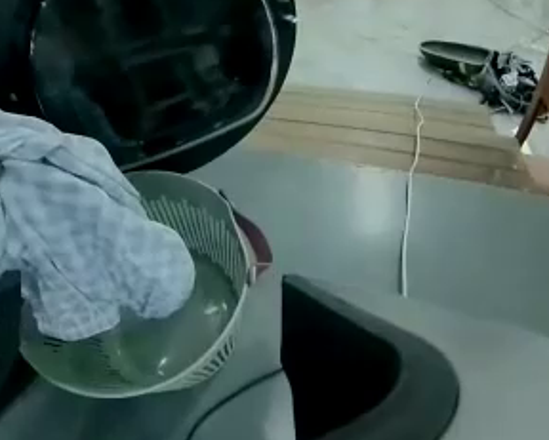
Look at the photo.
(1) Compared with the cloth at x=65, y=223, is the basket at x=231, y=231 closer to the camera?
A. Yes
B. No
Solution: B
